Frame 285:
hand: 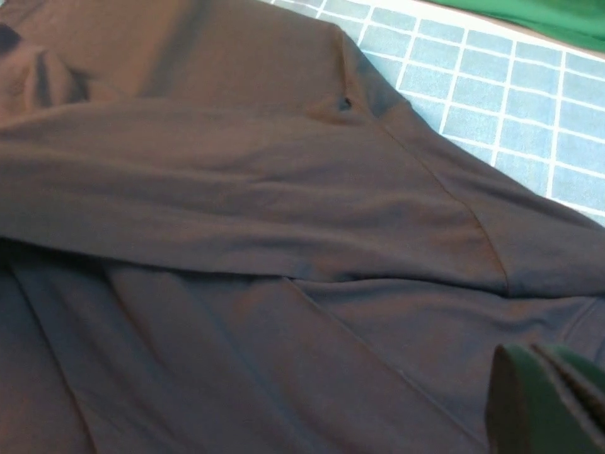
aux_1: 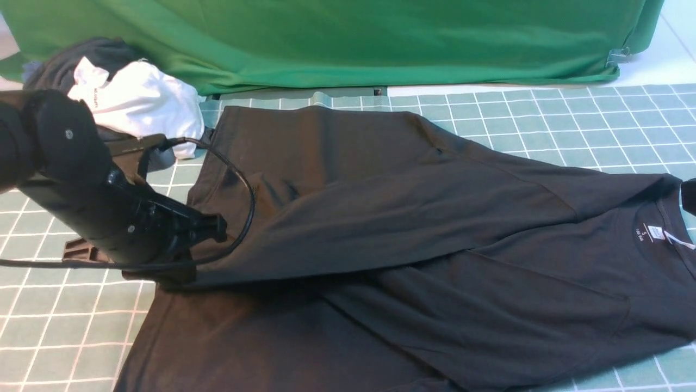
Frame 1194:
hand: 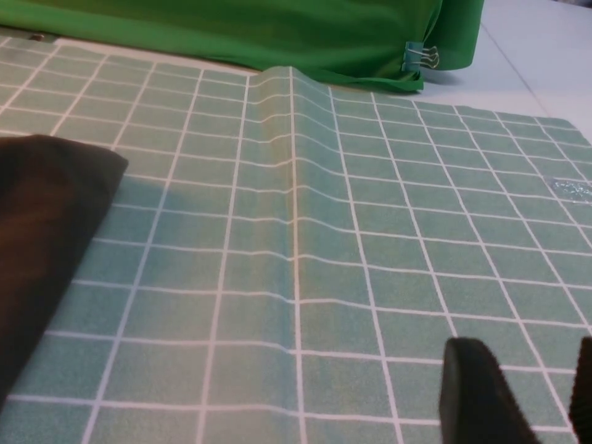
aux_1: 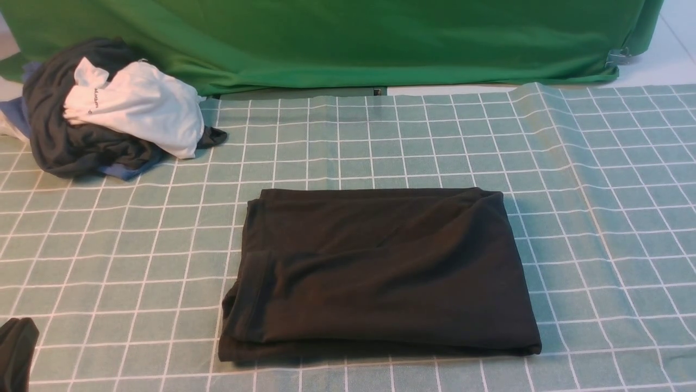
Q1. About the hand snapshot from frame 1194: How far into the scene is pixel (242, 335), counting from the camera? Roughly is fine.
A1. 302 millimeters

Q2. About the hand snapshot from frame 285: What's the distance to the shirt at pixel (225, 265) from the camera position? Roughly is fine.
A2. 418 millimeters

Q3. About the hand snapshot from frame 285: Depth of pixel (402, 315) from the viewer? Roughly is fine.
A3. 400 millimeters

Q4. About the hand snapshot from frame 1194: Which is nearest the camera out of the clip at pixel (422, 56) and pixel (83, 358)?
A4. pixel (83, 358)

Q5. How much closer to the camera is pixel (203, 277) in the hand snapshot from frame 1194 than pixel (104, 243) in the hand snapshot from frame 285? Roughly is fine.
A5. 89 millimeters

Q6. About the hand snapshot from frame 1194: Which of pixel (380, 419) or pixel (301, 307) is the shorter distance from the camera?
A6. pixel (380, 419)

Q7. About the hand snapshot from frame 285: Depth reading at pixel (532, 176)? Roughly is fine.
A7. 475 millimeters

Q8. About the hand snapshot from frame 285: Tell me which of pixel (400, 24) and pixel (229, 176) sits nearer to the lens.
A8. pixel (229, 176)

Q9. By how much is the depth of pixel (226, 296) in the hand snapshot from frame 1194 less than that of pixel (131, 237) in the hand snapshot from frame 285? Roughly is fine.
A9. 103 millimeters

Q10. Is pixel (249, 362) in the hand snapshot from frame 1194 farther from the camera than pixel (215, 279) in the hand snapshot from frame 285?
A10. no

